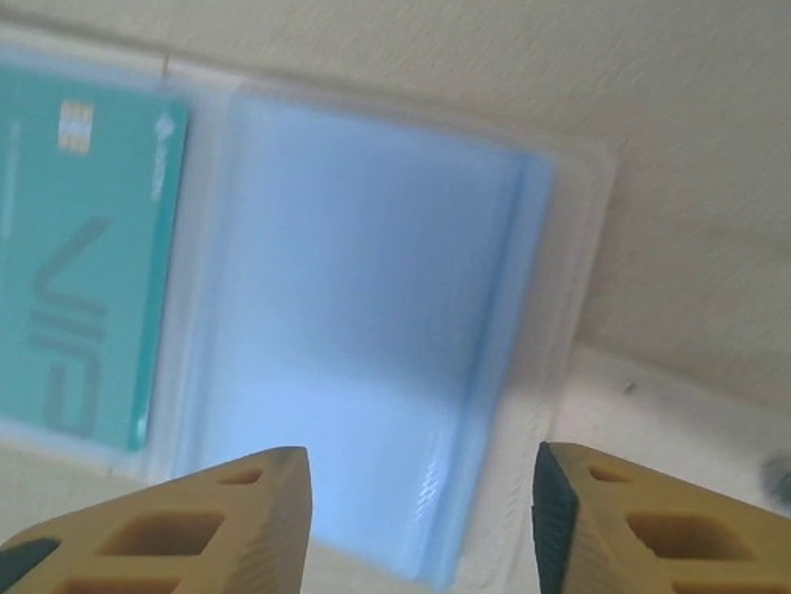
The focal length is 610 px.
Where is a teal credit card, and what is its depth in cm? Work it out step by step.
Pixel: (59, 272)
Endpoints: (34, 429), (81, 77)
Span in pixels = √((81 - 34)² + (429 - 77)²) = 355 px
True span ≈ 9.0 cm
Distance = focal length · true span / span in pixels = 610 · 9.0 / 355 = 15.5 cm
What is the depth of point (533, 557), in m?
0.140
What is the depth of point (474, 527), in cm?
14.1
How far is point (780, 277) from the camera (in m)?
0.122
